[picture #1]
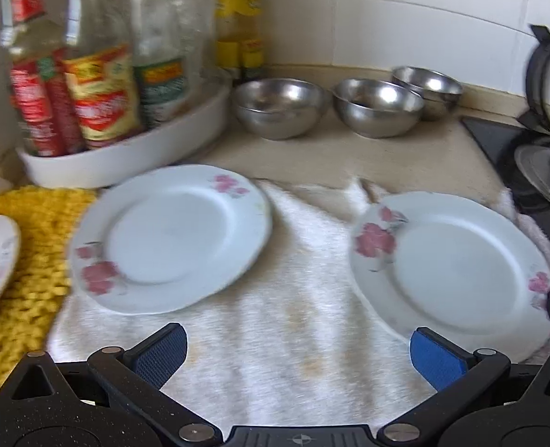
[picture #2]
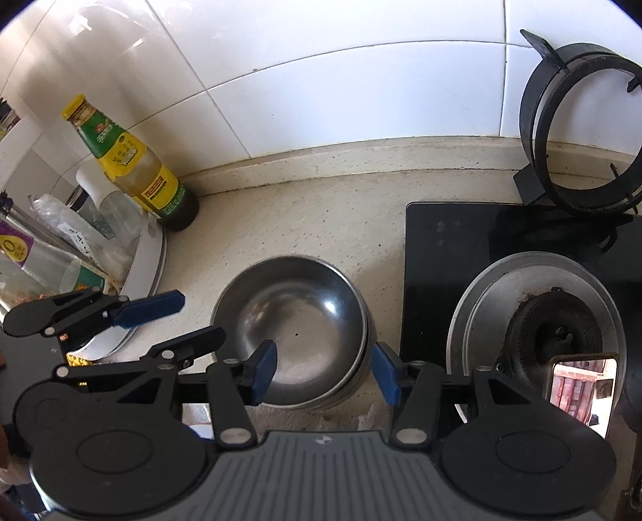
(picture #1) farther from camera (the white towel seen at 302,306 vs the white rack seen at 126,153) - the white rack
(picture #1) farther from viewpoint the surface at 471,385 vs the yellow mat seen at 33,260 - the yellow mat seen at 33,260
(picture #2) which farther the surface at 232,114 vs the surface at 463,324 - the surface at 232,114
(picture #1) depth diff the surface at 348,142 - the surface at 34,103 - 146 millimeters
